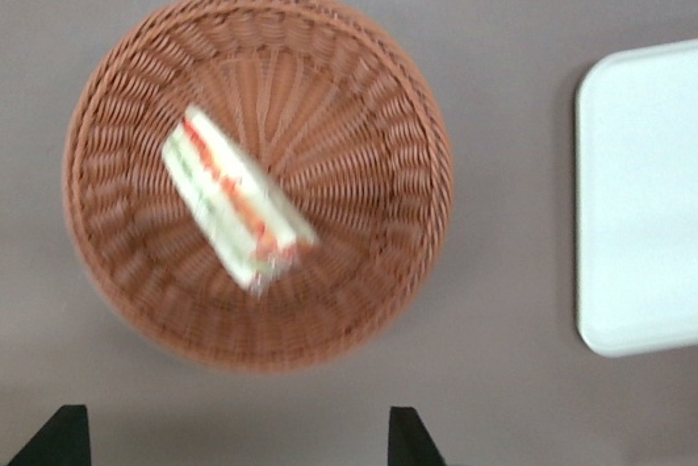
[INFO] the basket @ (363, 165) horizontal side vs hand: right
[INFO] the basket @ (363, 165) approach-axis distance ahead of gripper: 0.272 m
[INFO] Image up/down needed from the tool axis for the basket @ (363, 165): up
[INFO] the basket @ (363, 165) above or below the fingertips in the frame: above
